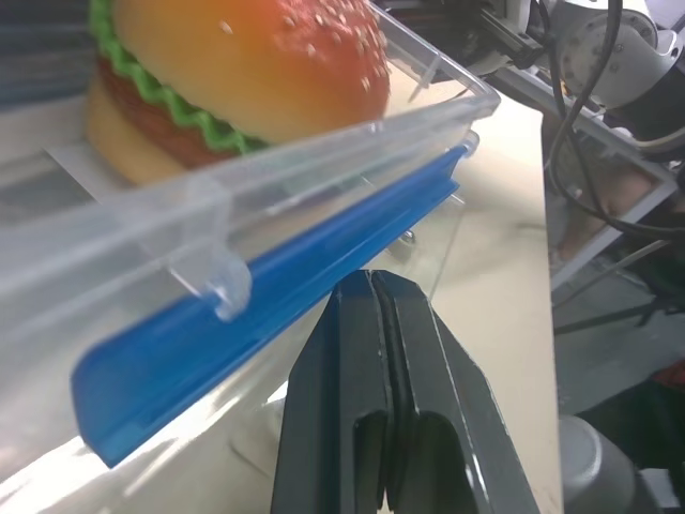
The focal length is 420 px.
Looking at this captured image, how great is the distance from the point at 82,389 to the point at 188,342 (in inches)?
0.73

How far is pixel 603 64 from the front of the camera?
0.254 metres

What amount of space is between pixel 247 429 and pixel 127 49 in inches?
4.98

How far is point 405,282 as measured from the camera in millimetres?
84

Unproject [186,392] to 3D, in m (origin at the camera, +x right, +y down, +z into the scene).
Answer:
(-0.030, 0.026, 0.082)

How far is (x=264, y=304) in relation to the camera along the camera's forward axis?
93 millimetres

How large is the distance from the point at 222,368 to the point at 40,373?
6.3 centimetres

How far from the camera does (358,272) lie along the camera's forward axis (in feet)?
0.289

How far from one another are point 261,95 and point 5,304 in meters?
0.083

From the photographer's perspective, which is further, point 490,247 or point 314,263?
point 490,247

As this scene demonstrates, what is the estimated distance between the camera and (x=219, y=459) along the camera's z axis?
0.434 ft

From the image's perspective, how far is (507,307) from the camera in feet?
0.828

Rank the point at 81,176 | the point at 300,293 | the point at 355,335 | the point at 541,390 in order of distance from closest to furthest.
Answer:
1. the point at 355,335
2. the point at 300,293
3. the point at 81,176
4. the point at 541,390

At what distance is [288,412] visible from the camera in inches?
2.47

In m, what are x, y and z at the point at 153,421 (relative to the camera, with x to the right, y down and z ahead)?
(-0.035, 0.030, 0.077)

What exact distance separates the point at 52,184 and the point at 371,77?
4.77 inches

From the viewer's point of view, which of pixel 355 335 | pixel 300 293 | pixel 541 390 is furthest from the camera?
pixel 541 390

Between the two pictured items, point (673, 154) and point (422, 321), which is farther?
point (673, 154)

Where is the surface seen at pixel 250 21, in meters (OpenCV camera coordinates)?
(-0.025, -0.065, 0.114)

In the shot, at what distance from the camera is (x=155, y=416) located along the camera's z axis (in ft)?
0.254

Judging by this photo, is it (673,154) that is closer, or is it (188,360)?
(188,360)

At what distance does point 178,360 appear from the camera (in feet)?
0.258

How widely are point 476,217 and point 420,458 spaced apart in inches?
10.58
